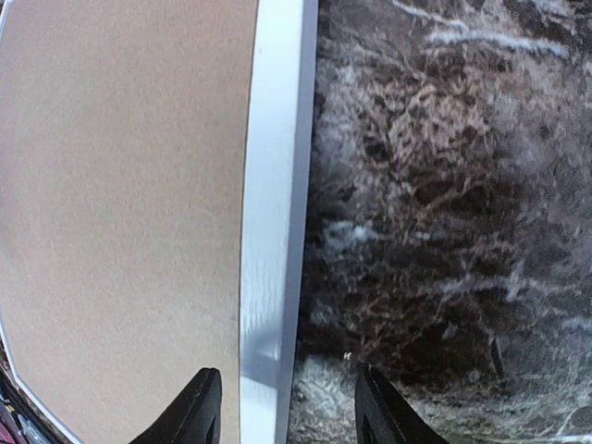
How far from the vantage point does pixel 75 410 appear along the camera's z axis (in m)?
0.18

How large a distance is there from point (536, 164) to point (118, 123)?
6.15 inches

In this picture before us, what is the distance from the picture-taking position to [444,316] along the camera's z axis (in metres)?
0.09

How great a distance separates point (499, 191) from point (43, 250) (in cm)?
23.4

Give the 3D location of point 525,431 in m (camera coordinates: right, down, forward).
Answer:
(0.091, 0.079, 0.078)

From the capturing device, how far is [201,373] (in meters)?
0.09

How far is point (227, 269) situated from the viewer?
0.11 meters

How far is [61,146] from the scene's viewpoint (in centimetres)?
14.1

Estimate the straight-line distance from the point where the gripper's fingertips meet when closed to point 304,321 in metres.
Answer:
0.02

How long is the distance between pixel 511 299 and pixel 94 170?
0.17 metres

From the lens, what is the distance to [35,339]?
192mm

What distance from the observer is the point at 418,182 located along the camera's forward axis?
0.289ft

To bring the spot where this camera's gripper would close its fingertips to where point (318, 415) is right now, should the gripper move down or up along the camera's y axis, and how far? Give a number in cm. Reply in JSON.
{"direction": "down", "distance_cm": 2.5}

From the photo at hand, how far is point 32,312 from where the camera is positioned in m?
0.18

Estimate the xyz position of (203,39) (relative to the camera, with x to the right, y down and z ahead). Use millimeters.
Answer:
(-31, -67, 100)

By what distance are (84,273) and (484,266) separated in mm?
177

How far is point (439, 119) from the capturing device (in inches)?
3.27

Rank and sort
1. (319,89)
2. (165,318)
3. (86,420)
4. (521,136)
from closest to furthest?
(521,136) → (319,89) → (165,318) → (86,420)

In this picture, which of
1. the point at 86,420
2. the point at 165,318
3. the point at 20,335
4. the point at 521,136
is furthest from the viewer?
the point at 20,335

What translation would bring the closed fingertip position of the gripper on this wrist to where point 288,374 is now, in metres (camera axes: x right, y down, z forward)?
(0.000, 0.003, 0.013)

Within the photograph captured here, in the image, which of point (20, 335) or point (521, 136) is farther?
point (20, 335)

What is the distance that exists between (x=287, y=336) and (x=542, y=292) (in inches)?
3.37

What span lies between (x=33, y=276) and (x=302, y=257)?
0.20 metres

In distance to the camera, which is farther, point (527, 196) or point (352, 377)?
point (352, 377)

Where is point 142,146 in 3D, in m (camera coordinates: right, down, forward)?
(-0.058, -0.030, 0.115)

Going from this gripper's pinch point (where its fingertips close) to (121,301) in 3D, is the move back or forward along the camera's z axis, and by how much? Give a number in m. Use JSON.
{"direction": "forward", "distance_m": 0.037}
